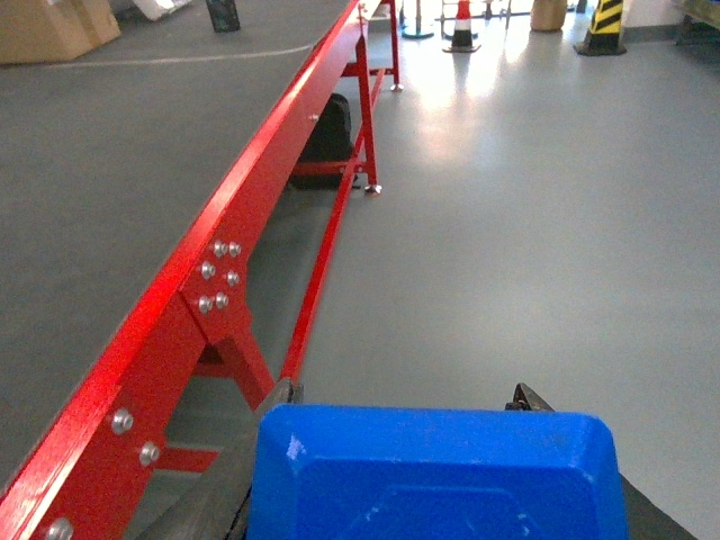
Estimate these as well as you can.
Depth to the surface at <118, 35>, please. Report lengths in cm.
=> 141.2 centimeters
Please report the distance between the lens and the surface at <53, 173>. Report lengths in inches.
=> 28.3 inches
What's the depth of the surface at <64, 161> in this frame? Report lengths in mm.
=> 753 millimeters
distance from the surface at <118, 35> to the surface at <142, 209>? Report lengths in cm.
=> 116.3 centimeters
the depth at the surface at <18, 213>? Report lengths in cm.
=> 63.3 centimeters
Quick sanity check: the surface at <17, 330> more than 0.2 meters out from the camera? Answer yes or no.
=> yes
